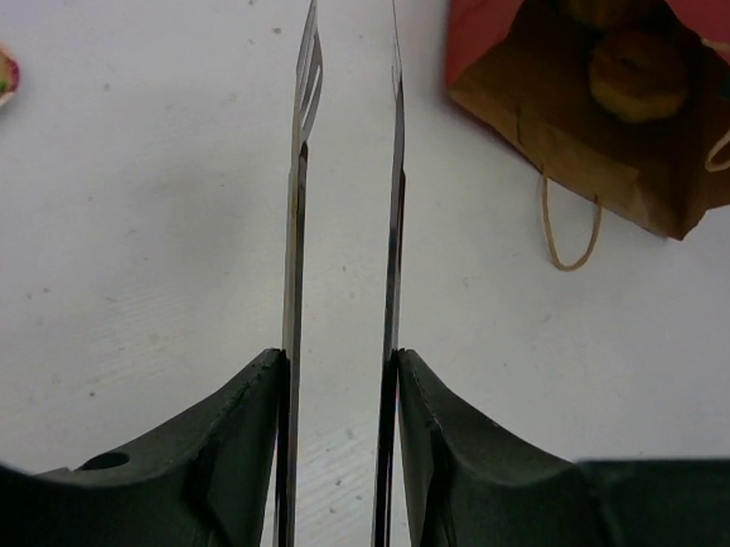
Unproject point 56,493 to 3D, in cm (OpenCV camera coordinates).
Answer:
(-2.5, 1.8, 4.0)

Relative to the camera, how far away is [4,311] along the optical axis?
9.52 inches

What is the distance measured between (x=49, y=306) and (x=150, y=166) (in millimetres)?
96

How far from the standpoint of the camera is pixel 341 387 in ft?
1.01

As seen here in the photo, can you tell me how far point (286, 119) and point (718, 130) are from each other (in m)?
0.41

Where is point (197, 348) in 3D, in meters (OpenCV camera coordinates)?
(-0.094, 0.042, 0.277)

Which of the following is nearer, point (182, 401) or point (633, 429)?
point (182, 401)

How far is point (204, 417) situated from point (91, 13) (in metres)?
0.31

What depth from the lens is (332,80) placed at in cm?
36.8

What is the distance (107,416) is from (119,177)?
0.13m

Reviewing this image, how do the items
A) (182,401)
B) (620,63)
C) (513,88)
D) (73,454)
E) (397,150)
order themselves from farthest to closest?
(620,63) → (513,88) → (397,150) → (182,401) → (73,454)

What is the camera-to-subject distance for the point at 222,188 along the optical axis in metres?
0.31

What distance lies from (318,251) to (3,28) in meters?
0.22

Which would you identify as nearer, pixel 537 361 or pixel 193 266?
pixel 193 266

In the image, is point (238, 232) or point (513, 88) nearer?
point (238, 232)

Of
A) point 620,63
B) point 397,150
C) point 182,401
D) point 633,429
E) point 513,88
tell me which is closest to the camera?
point 182,401

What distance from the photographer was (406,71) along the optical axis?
0.40 meters

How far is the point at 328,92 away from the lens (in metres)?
0.36

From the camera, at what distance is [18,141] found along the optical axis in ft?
0.86

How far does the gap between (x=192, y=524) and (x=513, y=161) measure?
42.1 centimetres

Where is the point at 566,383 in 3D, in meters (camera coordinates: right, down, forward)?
(0.163, 0.089, 0.392)

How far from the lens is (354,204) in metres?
0.35

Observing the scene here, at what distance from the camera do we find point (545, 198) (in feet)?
1.44
